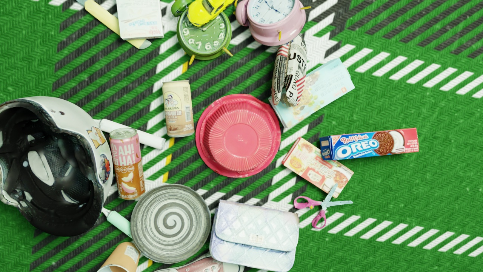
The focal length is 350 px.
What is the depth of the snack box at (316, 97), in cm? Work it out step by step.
Edge pixels: (277, 115), (348, 71)
True size ≈ 18.3 cm
Size in pixels = √((348 - 277)² + (115 - 71)²) = 84 px
Distance = focal length · true size / size in pixels = 350 · 18.3 / 84 = 76.2 cm
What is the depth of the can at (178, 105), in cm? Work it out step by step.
Edge pixels: (175, 81), (181, 137)
True size ≈ 11.9 cm
Size in pixels = √((181 - 175)² + (137 - 81)²) = 56 px
Distance = focal length · true size / size in pixels = 350 · 11.9 / 56 = 74.4 cm
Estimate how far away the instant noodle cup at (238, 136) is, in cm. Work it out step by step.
Edge pixels: (195, 134), (281, 134)
True size ≈ 18.6 cm
Size in pixels = 281 - 195 = 86 px
Distance = focal length · true size / size in pixels = 350 · 18.6 / 86 = 75.7 cm
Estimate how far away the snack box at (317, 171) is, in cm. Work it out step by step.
Edge pixels: (289, 149), (345, 185)
True size ≈ 15.2 cm
Size in pixels = √((345 - 289)² + (185 - 149)²) = 67 px
Distance = focal length · true size / size in pixels = 350 · 15.2 / 67 = 79.4 cm
